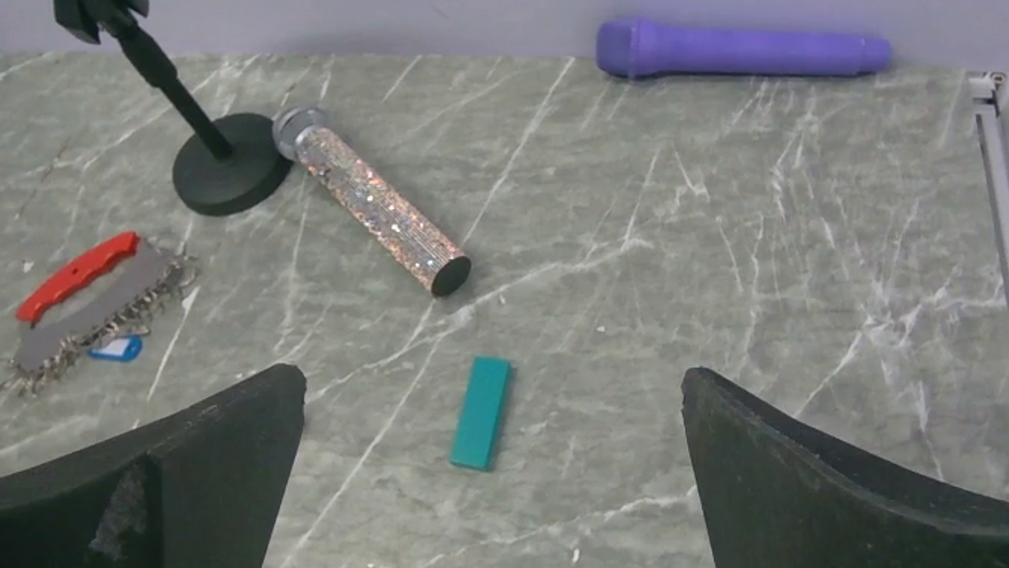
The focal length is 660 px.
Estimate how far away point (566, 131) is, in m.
0.56
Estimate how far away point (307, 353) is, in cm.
49.5
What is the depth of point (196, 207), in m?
0.57
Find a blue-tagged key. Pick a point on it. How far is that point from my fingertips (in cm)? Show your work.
Where the fingertips would meet: pixel (489, 377), depth ≈ 14.9 cm
Blue-tagged key: pixel (116, 347), depth ≈ 52.0 cm
Ahead = object depth - fingertip depth = 52.0 - 14.9 = 37.1 cm
Right of the fingertips ≈ -31.3 cm
Down from the fingertips ≈ 2.3 cm
Distance = √(ahead² + right² + down²) = √(37.1² + (-31.3)² + 2.3²) = 48.6 cm
